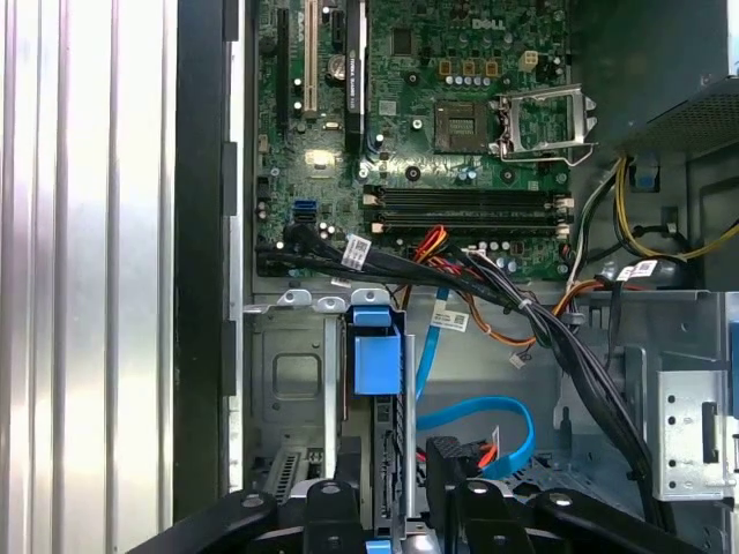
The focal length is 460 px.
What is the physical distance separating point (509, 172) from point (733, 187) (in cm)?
16.3

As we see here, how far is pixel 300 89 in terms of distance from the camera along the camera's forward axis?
343 millimetres

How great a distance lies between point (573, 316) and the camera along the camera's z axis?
328mm

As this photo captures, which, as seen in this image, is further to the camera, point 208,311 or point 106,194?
point 106,194

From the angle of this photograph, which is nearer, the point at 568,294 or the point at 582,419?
the point at 582,419

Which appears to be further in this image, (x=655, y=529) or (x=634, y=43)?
(x=634, y=43)

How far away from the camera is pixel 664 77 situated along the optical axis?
26.6 centimetres

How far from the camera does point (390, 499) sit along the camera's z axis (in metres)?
0.21

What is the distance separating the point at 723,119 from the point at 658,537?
28.6 cm

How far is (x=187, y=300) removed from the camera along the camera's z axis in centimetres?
18.6

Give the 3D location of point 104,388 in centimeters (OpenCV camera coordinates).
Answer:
(-20.3, 8.3, 35.2)

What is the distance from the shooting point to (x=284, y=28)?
345mm

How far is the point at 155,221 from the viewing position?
35.7 cm

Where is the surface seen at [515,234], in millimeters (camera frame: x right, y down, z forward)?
(115, -36, 354)

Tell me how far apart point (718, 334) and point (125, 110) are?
16.45 inches

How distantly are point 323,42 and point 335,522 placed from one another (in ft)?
1.13

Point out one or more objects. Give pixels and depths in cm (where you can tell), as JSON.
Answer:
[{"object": "disk", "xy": [375, 347], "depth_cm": 20.8}, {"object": "motherboard", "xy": [462, 128], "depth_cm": 35.6}, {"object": "flat blue cable", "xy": [486, 404]}]

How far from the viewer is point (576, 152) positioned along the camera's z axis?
1.124 ft
